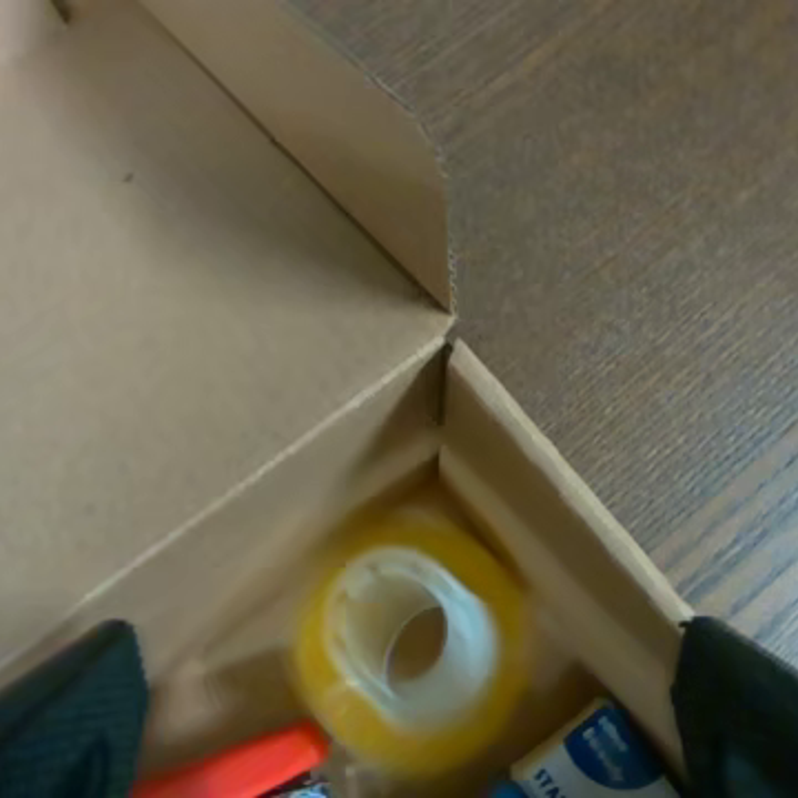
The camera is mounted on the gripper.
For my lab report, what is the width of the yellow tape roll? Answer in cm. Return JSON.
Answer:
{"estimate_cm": 6.0}
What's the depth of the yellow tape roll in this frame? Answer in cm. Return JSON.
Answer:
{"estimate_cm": 18.6}
